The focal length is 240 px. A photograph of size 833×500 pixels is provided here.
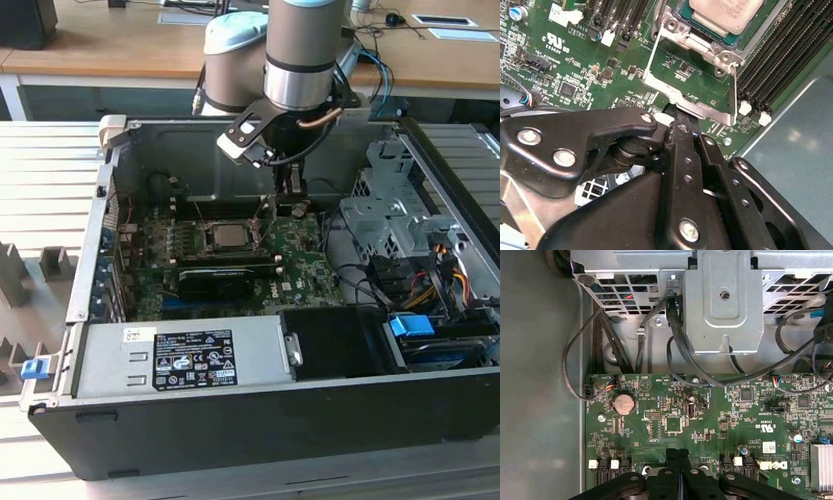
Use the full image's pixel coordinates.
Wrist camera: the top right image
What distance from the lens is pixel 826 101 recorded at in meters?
0.170

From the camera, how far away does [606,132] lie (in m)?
0.091

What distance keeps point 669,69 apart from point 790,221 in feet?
0.442

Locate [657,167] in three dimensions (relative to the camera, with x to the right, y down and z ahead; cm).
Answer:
(-0.4, 1.8, 10.4)

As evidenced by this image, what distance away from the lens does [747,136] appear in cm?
22.6

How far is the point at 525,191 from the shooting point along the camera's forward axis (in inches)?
2.53

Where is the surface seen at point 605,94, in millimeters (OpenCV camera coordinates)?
(-51, -25, 203)

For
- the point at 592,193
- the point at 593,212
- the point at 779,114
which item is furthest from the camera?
the point at 592,193

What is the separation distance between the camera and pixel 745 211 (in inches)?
3.13

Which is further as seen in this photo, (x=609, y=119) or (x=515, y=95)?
(x=515, y=95)

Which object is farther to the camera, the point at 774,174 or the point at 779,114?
the point at 779,114

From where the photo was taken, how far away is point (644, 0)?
163 millimetres

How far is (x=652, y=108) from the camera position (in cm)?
21.0

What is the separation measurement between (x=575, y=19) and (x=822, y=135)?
0.178 meters

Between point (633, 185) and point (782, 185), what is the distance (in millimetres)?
138

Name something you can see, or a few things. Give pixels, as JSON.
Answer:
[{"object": "cpu cover", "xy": [704, 108]}]

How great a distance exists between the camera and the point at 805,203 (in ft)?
0.500

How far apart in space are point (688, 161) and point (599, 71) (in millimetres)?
129
